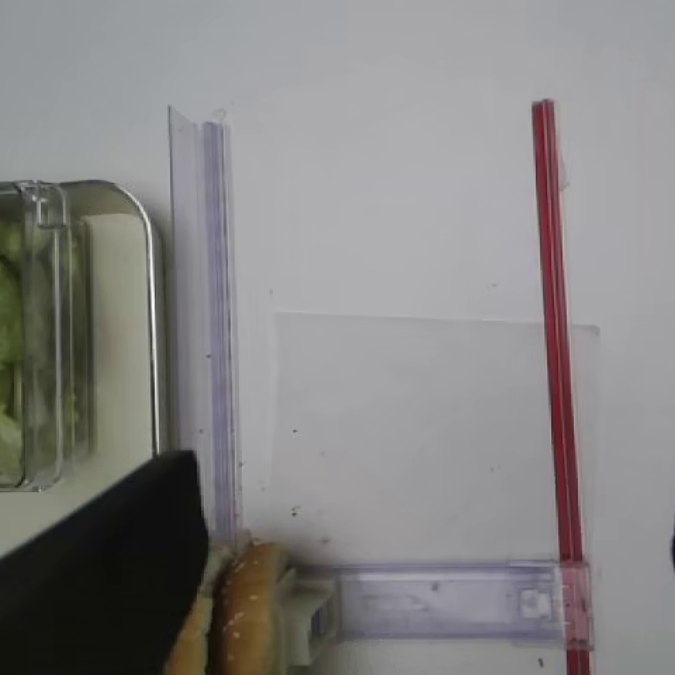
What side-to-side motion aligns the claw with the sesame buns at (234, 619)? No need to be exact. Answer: left: 8cm
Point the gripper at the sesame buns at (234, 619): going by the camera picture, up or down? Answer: down
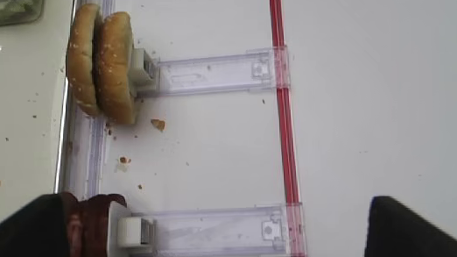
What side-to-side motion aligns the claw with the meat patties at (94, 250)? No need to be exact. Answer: left: 8cm
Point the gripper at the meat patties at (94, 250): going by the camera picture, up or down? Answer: down
